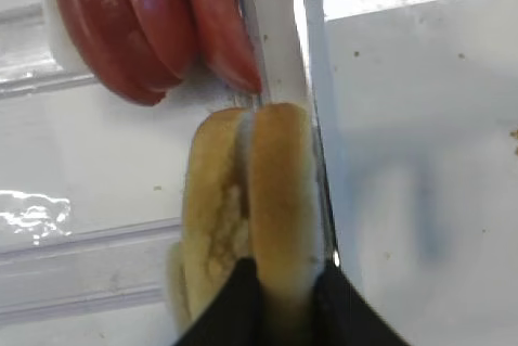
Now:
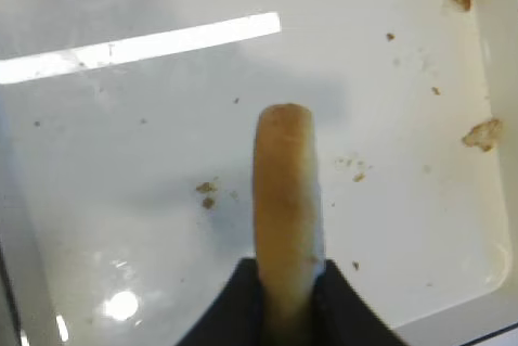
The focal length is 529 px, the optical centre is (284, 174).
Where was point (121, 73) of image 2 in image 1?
[446, 4]
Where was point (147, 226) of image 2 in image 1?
[453, 168]
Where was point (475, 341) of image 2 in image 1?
out of view
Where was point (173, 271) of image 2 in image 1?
[474, 219]
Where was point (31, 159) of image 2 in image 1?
[350, 91]
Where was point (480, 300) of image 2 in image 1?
out of view
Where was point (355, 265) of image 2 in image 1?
out of view
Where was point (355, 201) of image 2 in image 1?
out of view
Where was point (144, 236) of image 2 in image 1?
[448, 179]
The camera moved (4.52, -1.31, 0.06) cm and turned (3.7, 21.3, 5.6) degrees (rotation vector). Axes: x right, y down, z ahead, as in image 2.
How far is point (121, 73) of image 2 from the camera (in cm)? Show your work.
Match in image 1: (446, 4)
Lens distortion: small
Corrected for the turn = (446, 4) rotated by (-3.7, -21.3, -5.6) degrees = (229, 42)
Disparity in x = 229 - 121 = 108 px
Pixels from centre = 229 - 284 = -55 px
Depth = (focal length · move right - pixels from centre · move ahead) / disparity = (529 · 4.52 - (-55) · 0.06) / 108 = (2391.08 - (-3.3)) / 108 = 2394.38 / 108 = 22.2 cm
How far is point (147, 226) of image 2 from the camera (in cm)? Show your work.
Match in image 1: (453, 168)
Lens distortion: small
Corrected for the turn = (453, 168) rotated by (-3.7, -21.3, -5.6) degrees = (251, 196)
Disparity in x = 251 - 147 = 104 px
Pixels from centre = 251 - 284 = -33 px
Depth = (focal length · move right - pixels from centre · move ahead) / disparity = (529 · 4.52 - (-33) · 0.06) / 104 = (2391.08 - (-1.98)) / 104 = 2393.06 / 104 = 23.0 cm
